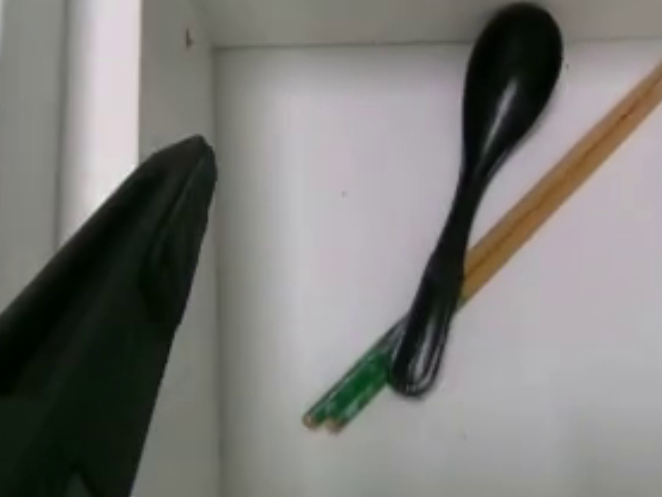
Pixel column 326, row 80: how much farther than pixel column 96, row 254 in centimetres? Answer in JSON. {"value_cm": 24.7}
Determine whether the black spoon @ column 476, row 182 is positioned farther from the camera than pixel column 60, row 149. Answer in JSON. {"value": true}
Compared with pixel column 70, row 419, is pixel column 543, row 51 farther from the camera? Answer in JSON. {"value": true}
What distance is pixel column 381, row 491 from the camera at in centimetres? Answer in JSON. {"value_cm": 31.8}
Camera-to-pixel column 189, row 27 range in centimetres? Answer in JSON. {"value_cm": 28.8}
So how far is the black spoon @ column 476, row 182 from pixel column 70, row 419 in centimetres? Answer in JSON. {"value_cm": 26.5}
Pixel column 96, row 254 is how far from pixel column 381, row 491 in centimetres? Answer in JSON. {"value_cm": 24.2}
